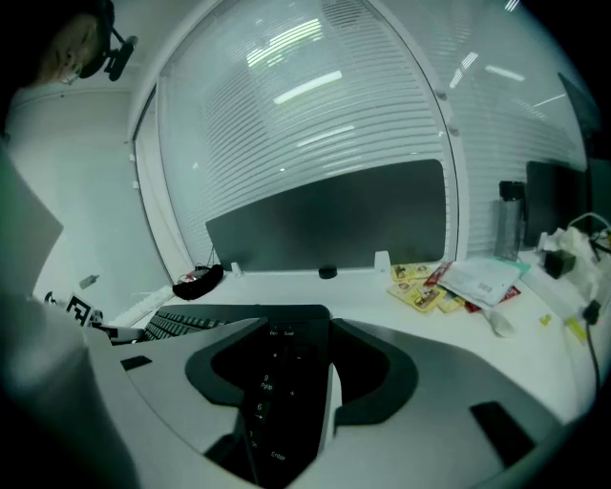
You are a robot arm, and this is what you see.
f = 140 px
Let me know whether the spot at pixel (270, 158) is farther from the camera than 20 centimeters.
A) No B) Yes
B)
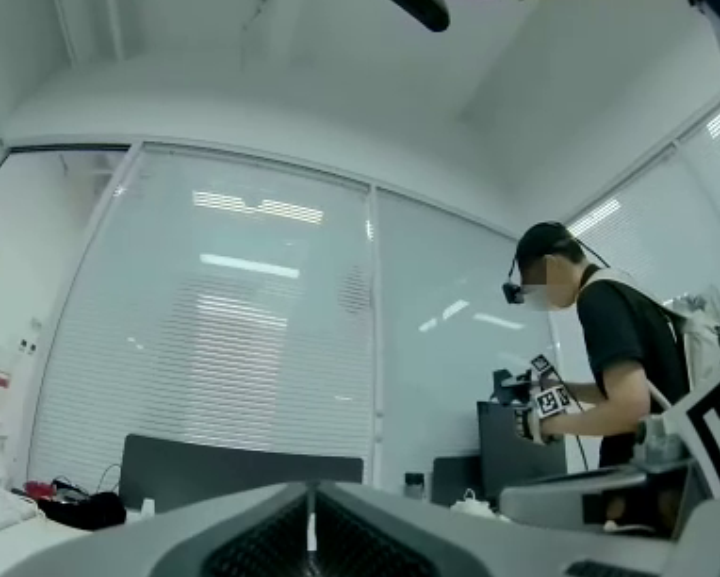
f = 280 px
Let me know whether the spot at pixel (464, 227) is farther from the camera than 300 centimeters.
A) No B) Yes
A)
